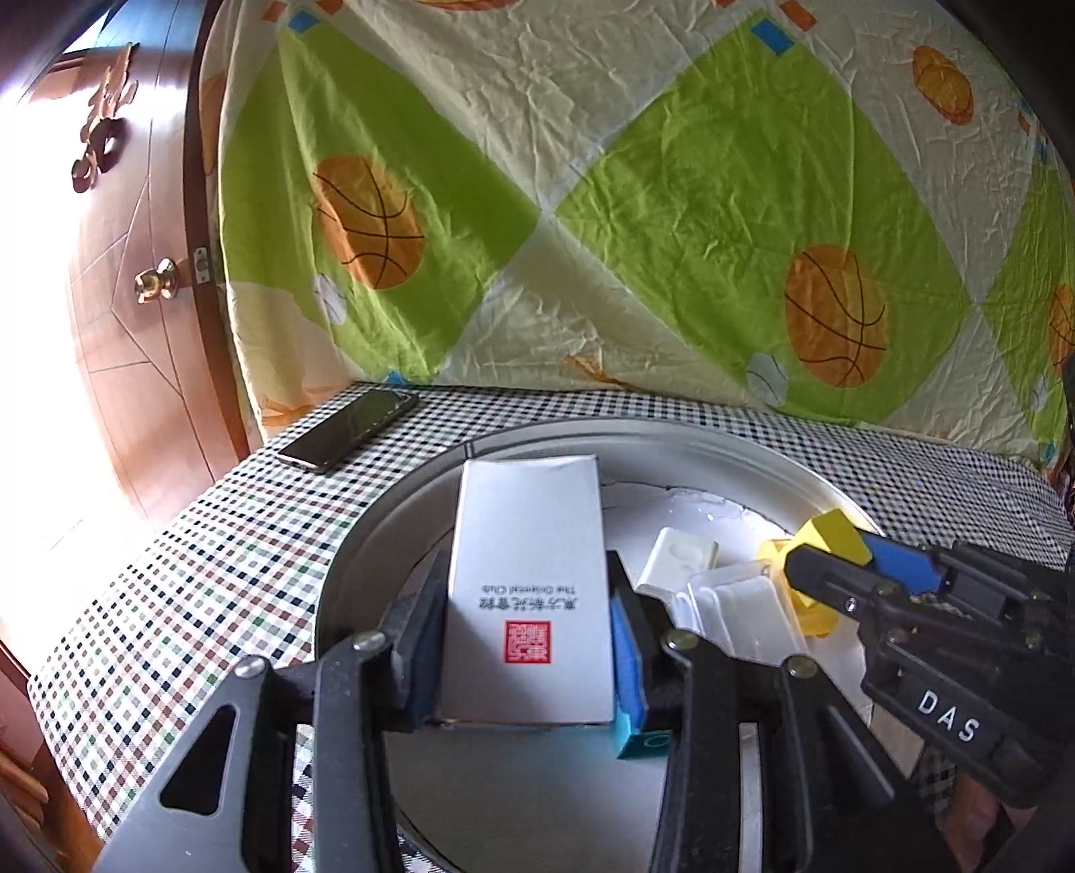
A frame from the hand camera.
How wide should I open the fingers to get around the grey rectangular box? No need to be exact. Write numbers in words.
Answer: Four centimetres.
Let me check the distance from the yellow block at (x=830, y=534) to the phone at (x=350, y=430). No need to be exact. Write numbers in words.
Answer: Thirty-nine centimetres.
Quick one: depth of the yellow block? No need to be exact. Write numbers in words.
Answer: Twelve centimetres.
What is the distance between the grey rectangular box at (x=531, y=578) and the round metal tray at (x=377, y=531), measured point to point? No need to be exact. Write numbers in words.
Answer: Twelve centimetres.
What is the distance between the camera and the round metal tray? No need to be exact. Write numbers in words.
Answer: Nineteen centimetres.
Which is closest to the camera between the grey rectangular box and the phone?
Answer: The grey rectangular box.
